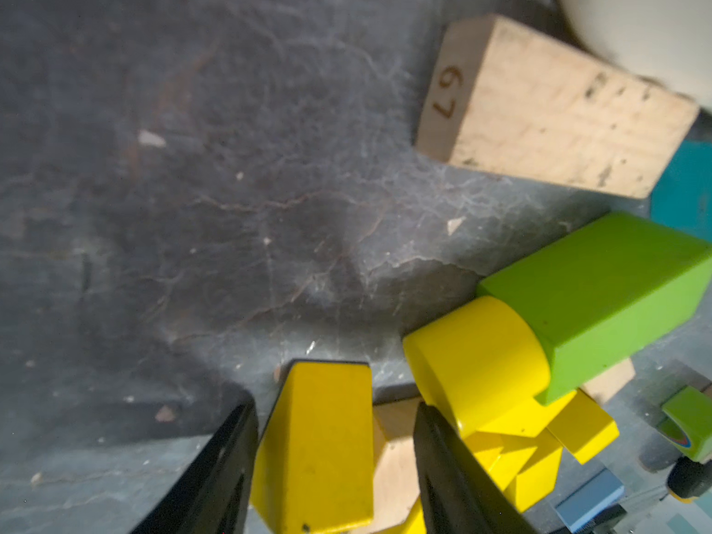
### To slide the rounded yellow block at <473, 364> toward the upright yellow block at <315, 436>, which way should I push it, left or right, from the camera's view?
left

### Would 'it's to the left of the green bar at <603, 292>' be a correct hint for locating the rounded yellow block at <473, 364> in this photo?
yes

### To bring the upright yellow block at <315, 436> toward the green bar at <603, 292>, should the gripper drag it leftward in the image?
no

